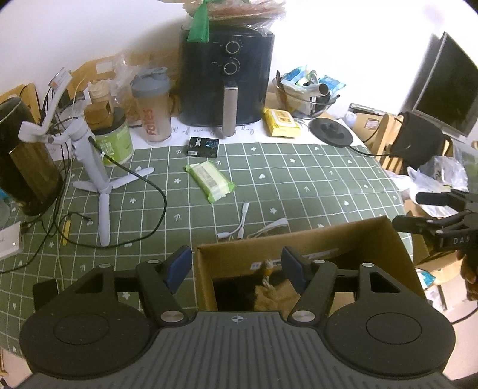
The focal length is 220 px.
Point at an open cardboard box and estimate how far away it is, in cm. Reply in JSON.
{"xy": [298, 239], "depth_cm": 24.5}
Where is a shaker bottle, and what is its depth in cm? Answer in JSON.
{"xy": [154, 110], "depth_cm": 45.7}
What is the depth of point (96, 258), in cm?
34.5
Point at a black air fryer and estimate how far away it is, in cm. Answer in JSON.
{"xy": [226, 80], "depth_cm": 48.6}
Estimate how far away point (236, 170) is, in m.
0.516
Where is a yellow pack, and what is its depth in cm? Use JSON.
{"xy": [280, 122], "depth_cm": 60.1}
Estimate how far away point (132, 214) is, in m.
0.414
